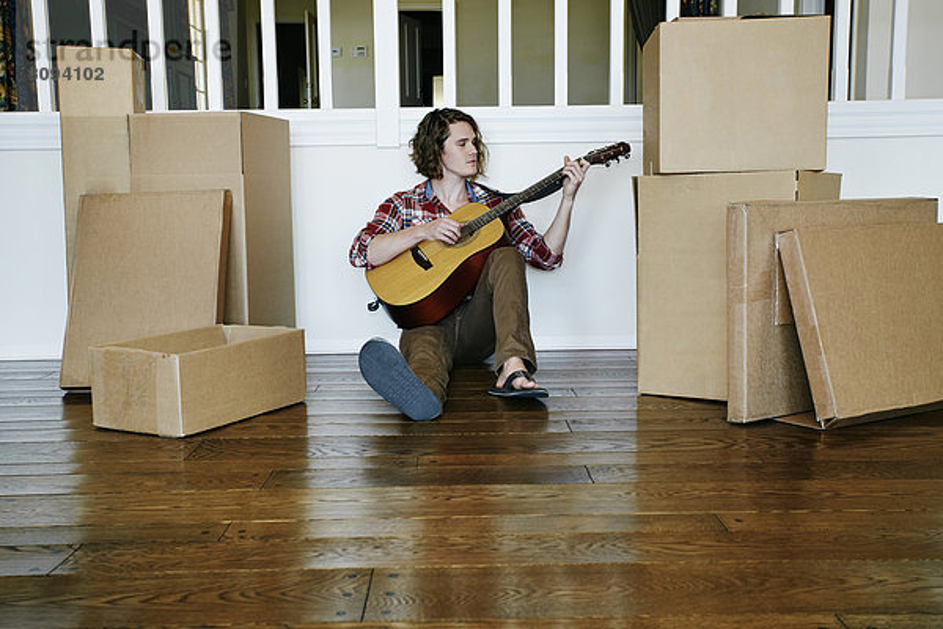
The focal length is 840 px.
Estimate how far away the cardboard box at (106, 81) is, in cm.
229.3
